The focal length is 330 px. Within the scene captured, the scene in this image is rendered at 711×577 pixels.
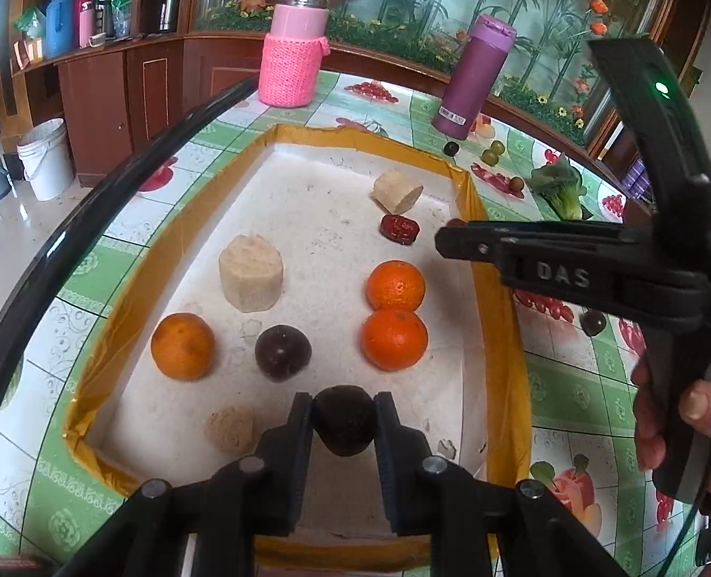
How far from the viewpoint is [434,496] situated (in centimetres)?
6.3

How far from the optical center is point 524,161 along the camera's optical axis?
1.692 feet

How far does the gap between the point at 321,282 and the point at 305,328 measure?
36 millimetres

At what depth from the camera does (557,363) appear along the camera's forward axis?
0.221 m

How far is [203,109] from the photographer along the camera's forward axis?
1.039 ft

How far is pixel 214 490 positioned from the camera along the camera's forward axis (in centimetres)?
5.7

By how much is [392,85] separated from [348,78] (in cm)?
7.9

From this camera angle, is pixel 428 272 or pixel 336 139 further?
pixel 336 139

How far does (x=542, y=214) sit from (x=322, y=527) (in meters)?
0.442

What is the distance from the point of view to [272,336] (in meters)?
0.150

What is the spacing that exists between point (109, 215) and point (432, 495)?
26.3 cm

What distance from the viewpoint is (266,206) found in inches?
9.22

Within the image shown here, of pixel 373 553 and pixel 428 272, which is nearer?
pixel 373 553

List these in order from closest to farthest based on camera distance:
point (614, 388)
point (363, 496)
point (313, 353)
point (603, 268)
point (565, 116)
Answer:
point (603, 268)
point (363, 496)
point (313, 353)
point (614, 388)
point (565, 116)

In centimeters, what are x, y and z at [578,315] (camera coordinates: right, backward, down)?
(22.4, -27.0, 2.2)

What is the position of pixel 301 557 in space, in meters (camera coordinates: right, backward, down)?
(-0.017, -0.078, 0.087)

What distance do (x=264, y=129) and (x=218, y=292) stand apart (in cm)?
23.5

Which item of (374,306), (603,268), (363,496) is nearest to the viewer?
(603,268)

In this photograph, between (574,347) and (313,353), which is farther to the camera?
(574,347)

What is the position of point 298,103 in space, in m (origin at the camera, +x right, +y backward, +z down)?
(-0.071, -0.376, -0.246)

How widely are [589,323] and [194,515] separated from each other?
0.328 meters

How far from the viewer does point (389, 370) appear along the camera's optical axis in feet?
0.577

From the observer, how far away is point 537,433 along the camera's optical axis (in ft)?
0.575
